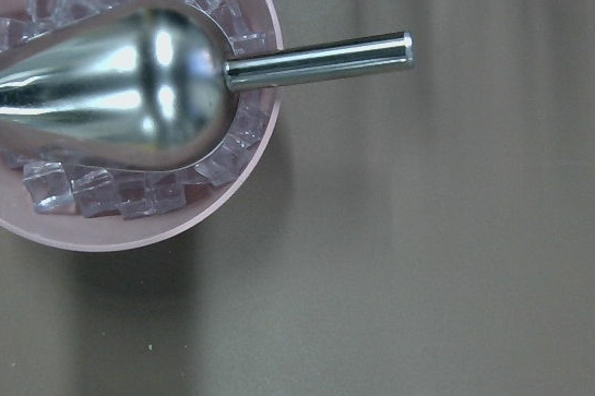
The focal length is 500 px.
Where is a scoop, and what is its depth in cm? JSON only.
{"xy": [129, 88], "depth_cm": 25.7}
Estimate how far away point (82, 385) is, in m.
0.36
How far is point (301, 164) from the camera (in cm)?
36.7
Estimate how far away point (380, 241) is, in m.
0.37
